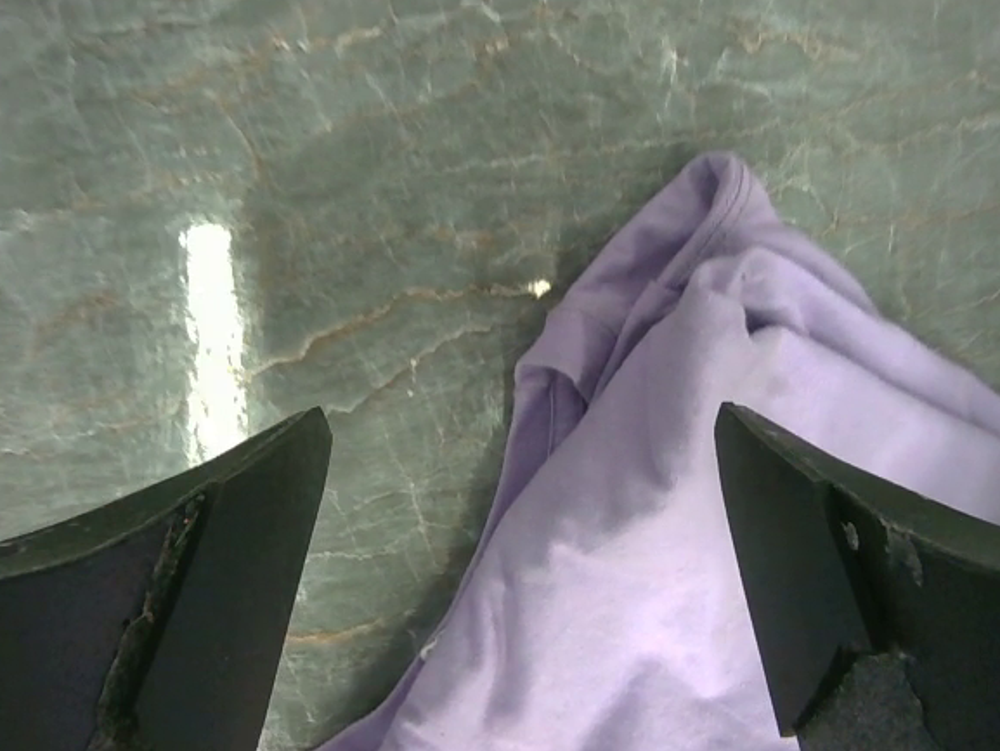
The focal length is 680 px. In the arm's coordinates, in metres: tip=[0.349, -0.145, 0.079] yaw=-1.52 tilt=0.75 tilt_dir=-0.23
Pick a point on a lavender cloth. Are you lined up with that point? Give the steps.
Lavender cloth: pixel (593, 633)
Going straight down, the gripper lands at: (468, 364)
Error right in the picture ≈ 0.032 m
Error up in the picture ≈ -0.082 m
Picture right, in the arm's axes = (cos(yaw), sin(yaw)) = (cos(-1.52), sin(-1.52)) = (0.051, -0.999)
Picture up, in the arm's axes = (-sin(yaw), cos(yaw)) = (0.999, 0.051)
Move = error right × picture right + error up × picture up = 0.032 × (0.051, -0.999) + (-0.082) × (0.999, 0.051) = (-0.080, -0.036) m
Goal = tip + move = (0.349, -0.145) + (-0.080, -0.036) = (0.269, -0.181) m
Length of the move = √((-0.080)² + (-0.036)²) = 0.088 m
Lined up (within 0.02 m)? 0.088 ≥ 0.02, so no
